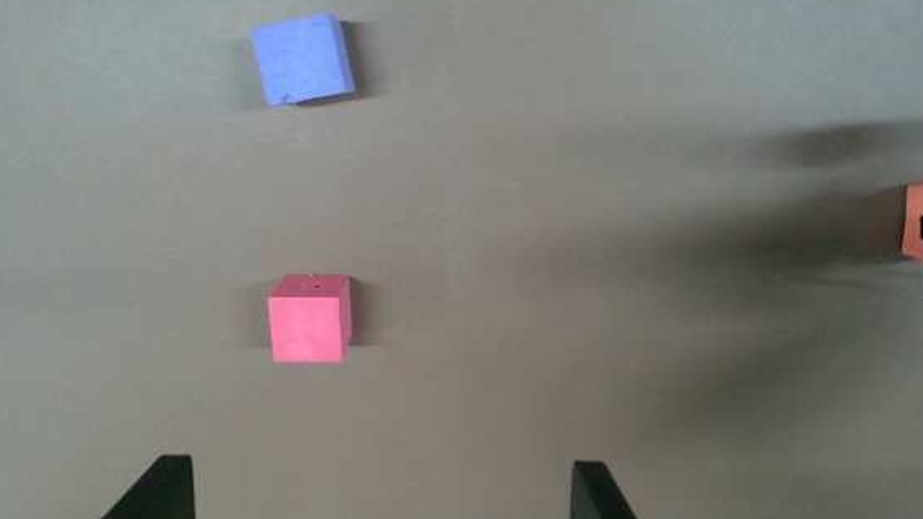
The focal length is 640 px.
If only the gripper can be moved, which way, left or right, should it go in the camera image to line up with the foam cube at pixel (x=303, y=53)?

left

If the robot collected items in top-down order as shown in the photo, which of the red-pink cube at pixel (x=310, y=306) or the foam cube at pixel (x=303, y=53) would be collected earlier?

the foam cube

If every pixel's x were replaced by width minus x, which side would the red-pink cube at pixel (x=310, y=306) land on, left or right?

right

